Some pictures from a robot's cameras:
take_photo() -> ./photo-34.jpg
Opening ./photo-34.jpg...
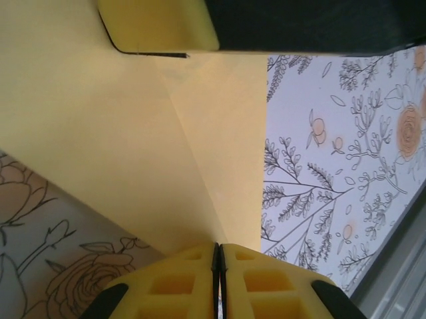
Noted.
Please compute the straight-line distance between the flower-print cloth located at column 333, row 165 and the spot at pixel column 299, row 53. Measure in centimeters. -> 10.8
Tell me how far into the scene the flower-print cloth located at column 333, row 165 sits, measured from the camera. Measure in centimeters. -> 14.2
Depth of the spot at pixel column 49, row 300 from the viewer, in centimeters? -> 7.3
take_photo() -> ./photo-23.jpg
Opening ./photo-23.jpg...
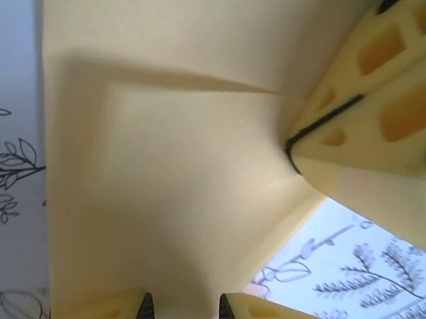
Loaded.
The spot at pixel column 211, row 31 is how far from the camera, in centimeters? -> 8.4
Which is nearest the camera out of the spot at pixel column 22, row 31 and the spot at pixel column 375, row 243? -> spot at pixel column 22, row 31
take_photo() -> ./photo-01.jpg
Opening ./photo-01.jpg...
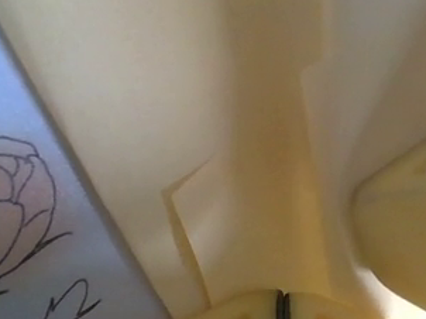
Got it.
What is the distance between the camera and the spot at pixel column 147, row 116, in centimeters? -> 7.5
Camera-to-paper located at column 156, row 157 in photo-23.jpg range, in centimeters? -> 8.6
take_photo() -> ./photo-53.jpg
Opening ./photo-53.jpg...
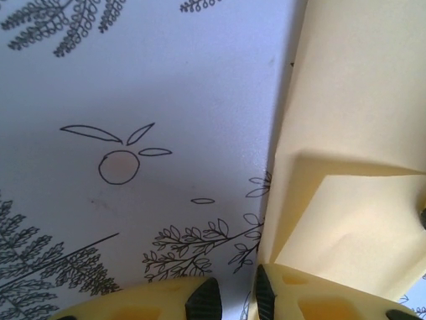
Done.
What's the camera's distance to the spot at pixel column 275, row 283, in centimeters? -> 7.6
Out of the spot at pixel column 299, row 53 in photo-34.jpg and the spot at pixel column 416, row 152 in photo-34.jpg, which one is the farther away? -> spot at pixel column 416, row 152 in photo-34.jpg
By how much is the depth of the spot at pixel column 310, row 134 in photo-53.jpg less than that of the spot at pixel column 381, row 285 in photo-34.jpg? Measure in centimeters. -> 11.5
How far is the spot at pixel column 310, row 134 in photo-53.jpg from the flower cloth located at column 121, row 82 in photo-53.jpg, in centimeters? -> 4.8
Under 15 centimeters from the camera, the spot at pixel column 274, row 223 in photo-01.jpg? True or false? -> True.
